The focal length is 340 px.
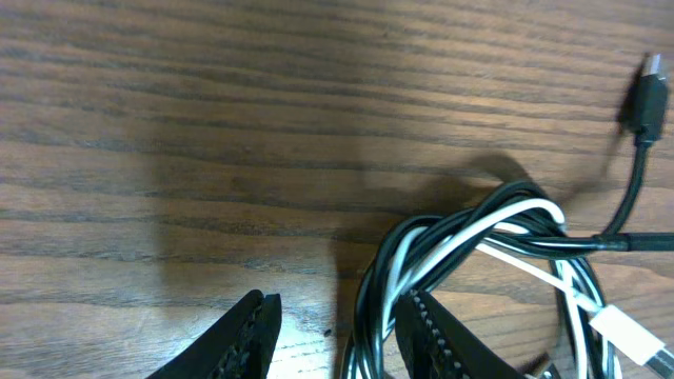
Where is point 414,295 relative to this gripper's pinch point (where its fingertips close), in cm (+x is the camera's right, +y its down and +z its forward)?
(2.1, -0.5, -0.3)

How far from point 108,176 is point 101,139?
0.037 ft

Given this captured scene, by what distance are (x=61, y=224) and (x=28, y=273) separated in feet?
0.05

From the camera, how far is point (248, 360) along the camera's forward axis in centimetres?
8.0

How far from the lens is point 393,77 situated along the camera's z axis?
0.419 ft

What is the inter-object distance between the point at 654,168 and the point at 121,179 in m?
0.23

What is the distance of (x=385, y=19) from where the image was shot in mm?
126

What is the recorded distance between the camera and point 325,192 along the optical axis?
0.404ft

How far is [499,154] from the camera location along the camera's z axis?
0.467 ft

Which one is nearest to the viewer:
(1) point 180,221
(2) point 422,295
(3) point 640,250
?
(2) point 422,295

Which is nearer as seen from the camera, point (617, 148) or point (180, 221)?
point (180, 221)

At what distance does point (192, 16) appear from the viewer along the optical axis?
0.355 ft

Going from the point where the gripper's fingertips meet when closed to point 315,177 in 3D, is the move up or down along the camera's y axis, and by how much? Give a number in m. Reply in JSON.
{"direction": "up", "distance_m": 0.038}

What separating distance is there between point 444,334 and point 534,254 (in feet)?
0.26

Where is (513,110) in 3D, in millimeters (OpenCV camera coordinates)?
(73, -34, 143)

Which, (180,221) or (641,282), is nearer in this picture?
(180,221)

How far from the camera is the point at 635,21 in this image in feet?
0.52

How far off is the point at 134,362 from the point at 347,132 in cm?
10.4

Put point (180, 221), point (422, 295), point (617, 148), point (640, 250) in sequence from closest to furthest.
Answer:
point (422, 295) < point (180, 221) < point (640, 250) < point (617, 148)

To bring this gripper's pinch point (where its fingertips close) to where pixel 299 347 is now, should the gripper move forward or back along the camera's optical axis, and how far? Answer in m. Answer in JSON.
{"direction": "forward", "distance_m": 0.028}

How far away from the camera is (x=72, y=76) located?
100 millimetres

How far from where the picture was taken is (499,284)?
5.74 inches

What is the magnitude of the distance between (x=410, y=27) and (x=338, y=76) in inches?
1.36

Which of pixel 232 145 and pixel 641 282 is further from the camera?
pixel 641 282

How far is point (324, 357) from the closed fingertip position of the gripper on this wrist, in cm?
4.2

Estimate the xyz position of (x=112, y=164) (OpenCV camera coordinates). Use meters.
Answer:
(-0.070, -0.008, 0.104)

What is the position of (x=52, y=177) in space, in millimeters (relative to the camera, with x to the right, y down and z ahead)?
(-85, -4, 100)
